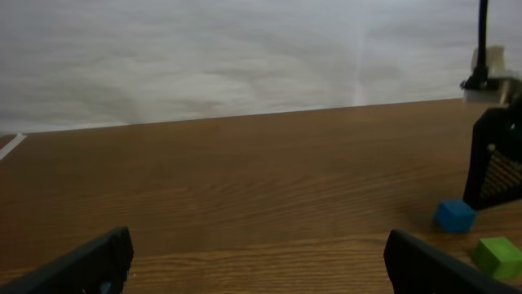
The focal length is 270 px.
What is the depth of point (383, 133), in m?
0.519
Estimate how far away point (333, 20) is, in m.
0.549
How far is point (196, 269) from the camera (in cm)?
28.1
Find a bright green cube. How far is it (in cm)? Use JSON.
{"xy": [497, 256], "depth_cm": 24.8}
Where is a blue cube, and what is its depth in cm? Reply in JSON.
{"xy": [455, 216], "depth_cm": 29.4}
